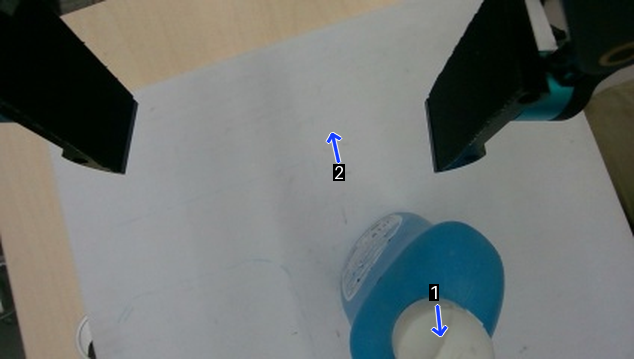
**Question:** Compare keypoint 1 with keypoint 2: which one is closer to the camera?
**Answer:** keypoint 1

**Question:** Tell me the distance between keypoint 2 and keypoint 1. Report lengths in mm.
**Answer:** 226 mm

